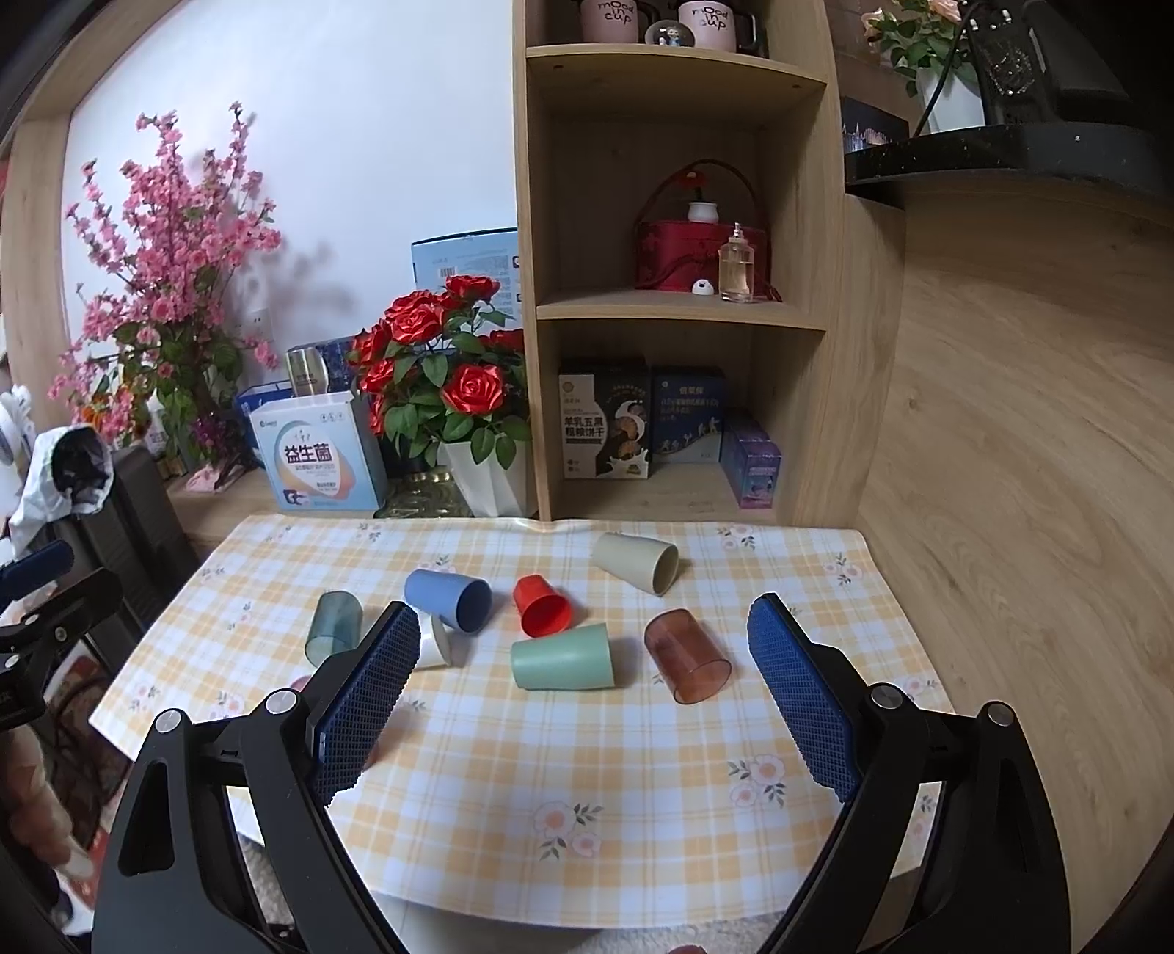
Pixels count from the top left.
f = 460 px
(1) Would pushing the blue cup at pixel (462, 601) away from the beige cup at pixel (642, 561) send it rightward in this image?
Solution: No.
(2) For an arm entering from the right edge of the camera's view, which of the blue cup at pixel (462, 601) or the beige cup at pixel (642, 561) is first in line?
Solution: The beige cup.
